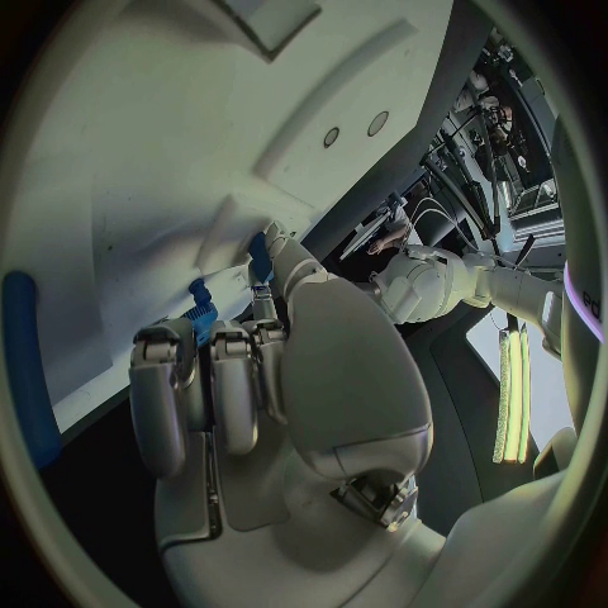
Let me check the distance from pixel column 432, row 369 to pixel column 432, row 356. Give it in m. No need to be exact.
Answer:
around 0.22m
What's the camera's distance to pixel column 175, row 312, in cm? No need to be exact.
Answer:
around 13cm
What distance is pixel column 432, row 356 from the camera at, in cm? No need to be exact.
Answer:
around 194cm
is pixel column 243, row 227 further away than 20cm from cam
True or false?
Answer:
false
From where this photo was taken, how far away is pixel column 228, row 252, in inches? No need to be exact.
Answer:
around 4in
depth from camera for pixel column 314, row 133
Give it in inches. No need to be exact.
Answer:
around 3in
